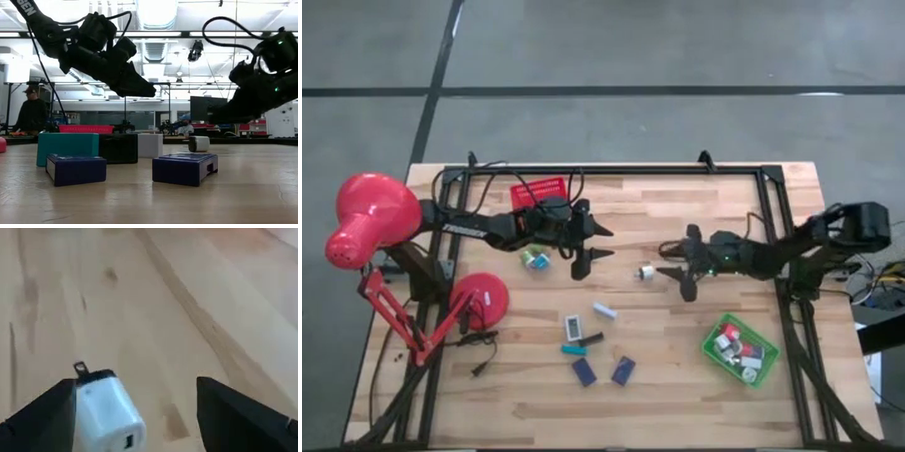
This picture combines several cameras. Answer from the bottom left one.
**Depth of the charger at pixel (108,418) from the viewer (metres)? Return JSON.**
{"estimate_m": 0.143}

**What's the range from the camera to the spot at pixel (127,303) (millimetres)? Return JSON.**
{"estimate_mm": 244}

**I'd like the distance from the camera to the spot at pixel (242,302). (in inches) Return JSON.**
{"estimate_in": 9.3}

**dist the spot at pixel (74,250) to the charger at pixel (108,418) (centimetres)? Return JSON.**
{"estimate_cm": 20.6}

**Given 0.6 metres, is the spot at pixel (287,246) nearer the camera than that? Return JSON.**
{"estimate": true}

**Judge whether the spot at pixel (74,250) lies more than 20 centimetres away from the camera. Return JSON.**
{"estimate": true}

